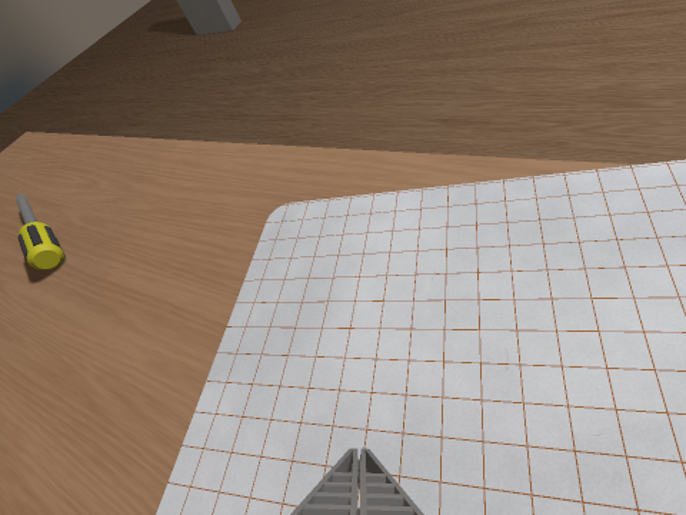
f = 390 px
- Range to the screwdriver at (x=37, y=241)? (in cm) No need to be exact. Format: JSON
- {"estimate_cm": 28}
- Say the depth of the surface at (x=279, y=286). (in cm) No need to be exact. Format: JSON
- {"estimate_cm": 21}
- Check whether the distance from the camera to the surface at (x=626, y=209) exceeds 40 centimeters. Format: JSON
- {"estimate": false}
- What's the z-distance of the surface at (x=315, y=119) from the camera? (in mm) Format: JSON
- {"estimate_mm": 1740}
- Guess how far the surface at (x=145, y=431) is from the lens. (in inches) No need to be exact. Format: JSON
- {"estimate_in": 7}
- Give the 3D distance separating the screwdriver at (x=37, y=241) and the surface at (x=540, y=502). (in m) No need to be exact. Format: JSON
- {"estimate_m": 0.33}
